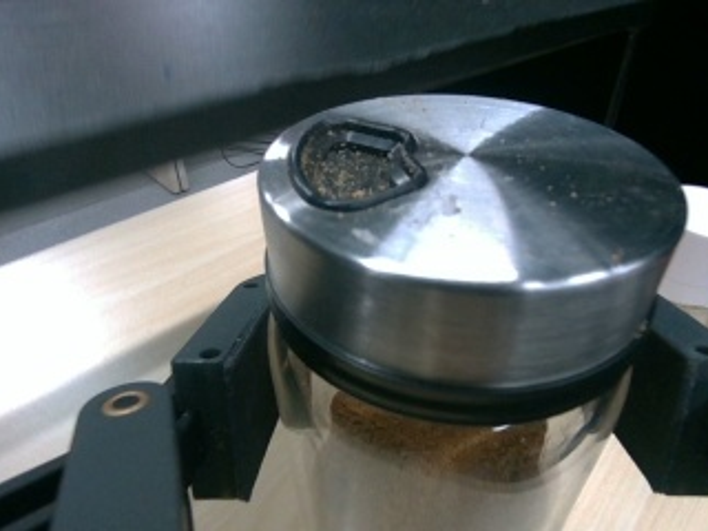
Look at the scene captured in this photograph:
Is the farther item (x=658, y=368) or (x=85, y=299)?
(x=85, y=299)

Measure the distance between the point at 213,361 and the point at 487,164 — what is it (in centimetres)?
5.3

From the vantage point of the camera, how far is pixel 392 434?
0.230ft

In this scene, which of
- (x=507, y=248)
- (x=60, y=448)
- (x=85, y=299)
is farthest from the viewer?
(x=85, y=299)

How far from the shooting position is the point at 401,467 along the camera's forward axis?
73mm

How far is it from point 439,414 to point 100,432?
0.04 m

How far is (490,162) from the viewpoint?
0.08 meters

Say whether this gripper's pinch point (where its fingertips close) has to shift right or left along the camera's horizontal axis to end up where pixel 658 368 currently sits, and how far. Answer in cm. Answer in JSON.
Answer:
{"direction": "right", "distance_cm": 3.1}

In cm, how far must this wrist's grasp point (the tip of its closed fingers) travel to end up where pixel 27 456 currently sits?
33.6

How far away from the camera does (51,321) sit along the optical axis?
0.42 meters

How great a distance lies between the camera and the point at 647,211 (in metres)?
0.07

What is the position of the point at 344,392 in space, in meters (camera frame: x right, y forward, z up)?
(-0.001, 0.070, -0.018)

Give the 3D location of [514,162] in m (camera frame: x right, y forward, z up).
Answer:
(0.026, 0.077, 0.017)

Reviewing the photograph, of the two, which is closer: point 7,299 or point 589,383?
point 589,383

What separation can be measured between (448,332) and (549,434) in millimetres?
26

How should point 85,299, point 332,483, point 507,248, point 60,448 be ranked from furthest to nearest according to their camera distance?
point 85,299 → point 60,448 → point 332,483 → point 507,248

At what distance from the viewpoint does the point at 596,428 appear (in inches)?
2.89

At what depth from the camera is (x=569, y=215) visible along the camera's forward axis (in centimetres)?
6.5

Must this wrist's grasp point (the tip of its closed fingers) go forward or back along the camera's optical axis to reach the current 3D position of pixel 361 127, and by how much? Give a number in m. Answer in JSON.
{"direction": "back", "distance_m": 0.028}

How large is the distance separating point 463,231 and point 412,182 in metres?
0.01

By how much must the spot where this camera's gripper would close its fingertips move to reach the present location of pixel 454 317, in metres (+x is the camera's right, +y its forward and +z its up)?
(-0.007, -0.054, 0.001)

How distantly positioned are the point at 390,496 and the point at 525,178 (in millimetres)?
55

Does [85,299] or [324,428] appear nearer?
[324,428]

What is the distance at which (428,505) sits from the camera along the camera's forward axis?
0.246ft

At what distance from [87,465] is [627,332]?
72 millimetres

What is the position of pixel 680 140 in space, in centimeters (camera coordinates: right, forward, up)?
(46.8, 64.7, 18.0)

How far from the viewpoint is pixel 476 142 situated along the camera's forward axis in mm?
82
